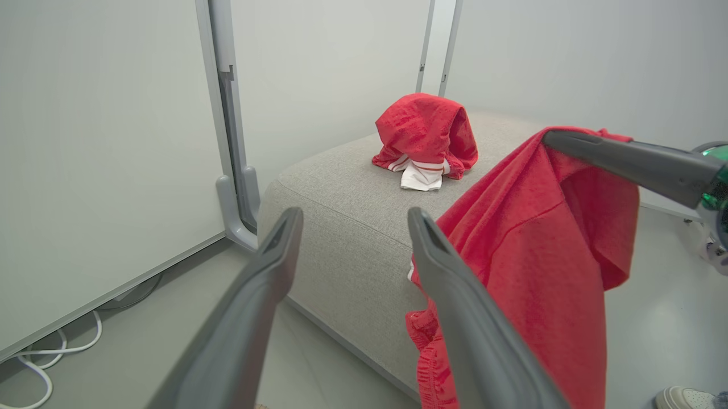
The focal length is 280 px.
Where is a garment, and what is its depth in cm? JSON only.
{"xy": [423, 125], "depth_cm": 43.7}
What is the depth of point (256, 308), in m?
0.068
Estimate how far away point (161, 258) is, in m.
0.647
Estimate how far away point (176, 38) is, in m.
0.532
